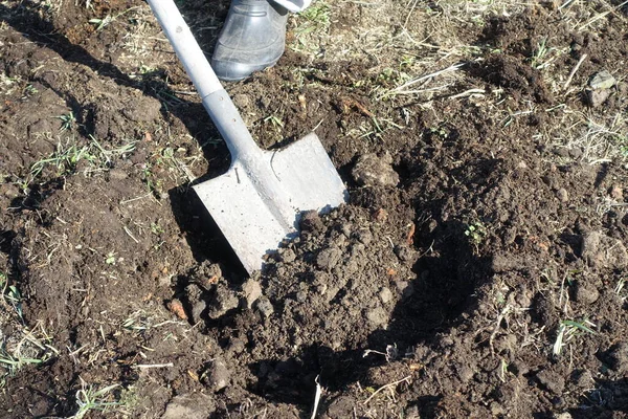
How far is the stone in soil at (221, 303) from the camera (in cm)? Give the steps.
Opposite edges: (219, 284), (219, 318)
Physical span ~ 12.4 cm
Apparent span = 318 - 284 = 34 px
Focal length ~ 710 px
Depth = focal length * physical span / apparent span = 710 * 12.4 / 34 = 258.9 cm
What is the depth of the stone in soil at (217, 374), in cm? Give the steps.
Opposite edges: (216, 358), (216, 391)
Physical span ~ 11.1 cm
Apparent span = 391 - 358 = 33 px
Depth = focal length * physical span / apparent span = 710 * 11.1 / 33 = 238.8 cm
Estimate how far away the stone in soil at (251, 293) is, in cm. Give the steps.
Opposite edges: (250, 278), (250, 308)
Physical span ~ 11.0 cm
Apparent span = 308 - 278 = 30 px
Depth = focal length * physical span / apparent span = 710 * 11.0 / 30 = 260.3 cm
